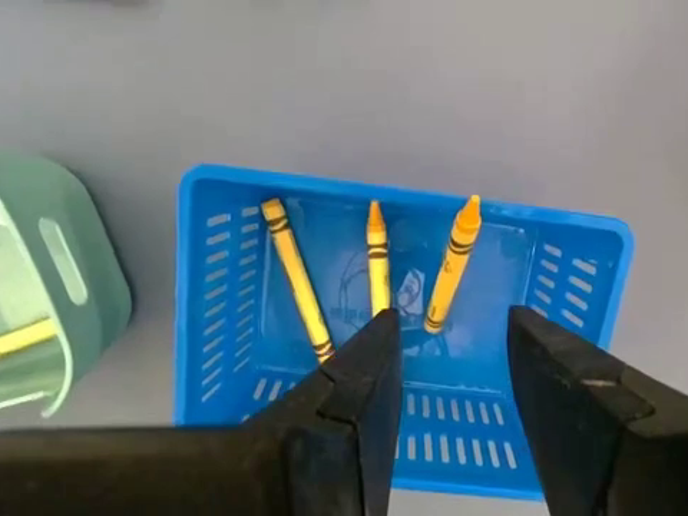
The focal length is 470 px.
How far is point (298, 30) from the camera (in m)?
0.190
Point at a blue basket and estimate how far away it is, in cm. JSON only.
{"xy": [551, 255], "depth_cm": 20.0}
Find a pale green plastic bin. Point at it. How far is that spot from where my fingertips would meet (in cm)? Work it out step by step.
Where the fingertips would meet: at (456, 335), depth ~ 10.9 cm
Pale green plastic bin: at (35, 267), depth ~ 15.0 cm
Forward = object depth - fingertip depth = 15.0 - 10.9 = 4.1 cm
Right of the fingertips ~ -13.3 cm
Down from the fingertips ~ -1.5 cm
Total distance = sqrt(forward**2 + right**2 + down**2) = sqrt(4.1**2 + (-13.3)**2 + (-1.5)**2) = 14.0 cm
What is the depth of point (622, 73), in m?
0.197
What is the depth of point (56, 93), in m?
0.193
